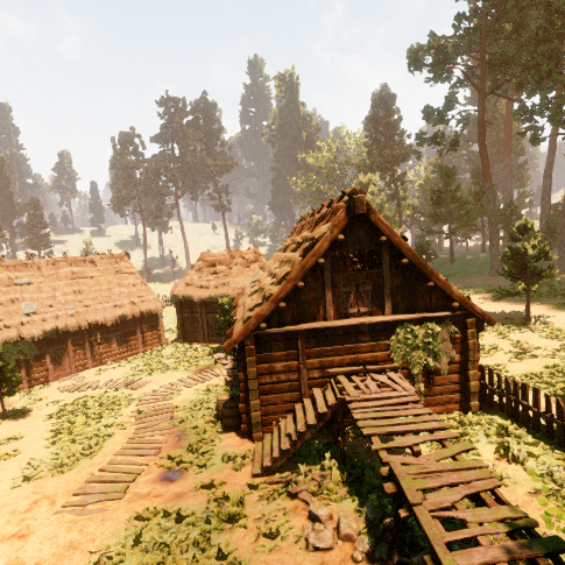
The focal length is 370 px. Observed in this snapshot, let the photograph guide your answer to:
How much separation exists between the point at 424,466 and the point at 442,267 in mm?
41616

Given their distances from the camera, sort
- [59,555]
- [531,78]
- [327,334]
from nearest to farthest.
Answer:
[59,555]
[327,334]
[531,78]

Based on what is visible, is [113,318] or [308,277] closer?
[308,277]

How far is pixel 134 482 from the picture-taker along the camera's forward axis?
10617 mm

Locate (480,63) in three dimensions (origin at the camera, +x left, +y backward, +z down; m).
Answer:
(-18.98, -36.14, -20.92)

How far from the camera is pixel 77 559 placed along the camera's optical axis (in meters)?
7.67

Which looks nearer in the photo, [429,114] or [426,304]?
[426,304]

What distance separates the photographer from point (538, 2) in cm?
3324

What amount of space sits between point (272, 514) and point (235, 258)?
19612 mm

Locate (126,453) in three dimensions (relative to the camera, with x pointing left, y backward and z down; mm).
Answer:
(5129, -12148, 5644)

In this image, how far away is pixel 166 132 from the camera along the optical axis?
244 feet

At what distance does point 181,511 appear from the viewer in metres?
8.74

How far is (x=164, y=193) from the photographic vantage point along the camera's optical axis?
77058 millimetres

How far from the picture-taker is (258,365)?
40.8ft

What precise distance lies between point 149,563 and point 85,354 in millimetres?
21233

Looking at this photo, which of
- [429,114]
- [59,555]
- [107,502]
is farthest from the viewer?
[429,114]

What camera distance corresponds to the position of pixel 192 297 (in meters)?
26.1

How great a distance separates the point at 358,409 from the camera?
9337mm

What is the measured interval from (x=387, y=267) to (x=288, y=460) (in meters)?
7.02

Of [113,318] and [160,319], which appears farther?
[160,319]

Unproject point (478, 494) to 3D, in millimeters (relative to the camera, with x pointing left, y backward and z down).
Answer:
(-3193, -5938, 3462)

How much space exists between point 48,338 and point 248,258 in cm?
1395

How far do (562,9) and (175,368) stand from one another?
124 feet
